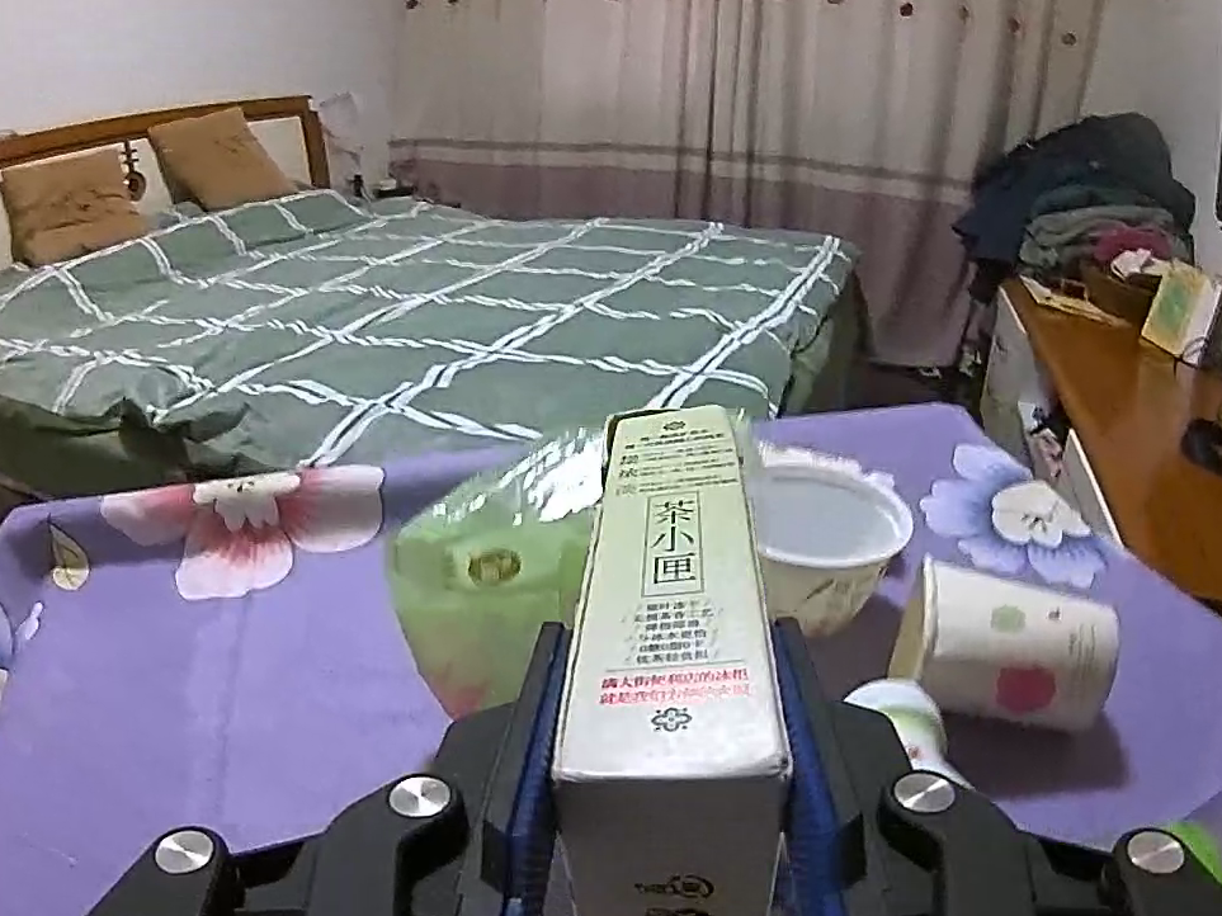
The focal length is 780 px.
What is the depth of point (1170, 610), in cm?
35.7
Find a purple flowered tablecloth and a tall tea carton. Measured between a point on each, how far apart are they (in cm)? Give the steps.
Purple flowered tablecloth: at (184, 679), depth ≈ 29.2 cm
Tall tea carton: at (673, 628), depth ≈ 11.1 cm
Offset across the image ≈ 22.5 cm
Depth offset = 29.2 − 11.1 = 18.1 cm
Total distance = √(offset across the image² + depth offset²) = √(22.5² + 18.1²) = 28.9 cm
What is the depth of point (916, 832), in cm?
6.9
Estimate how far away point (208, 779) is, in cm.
24.5
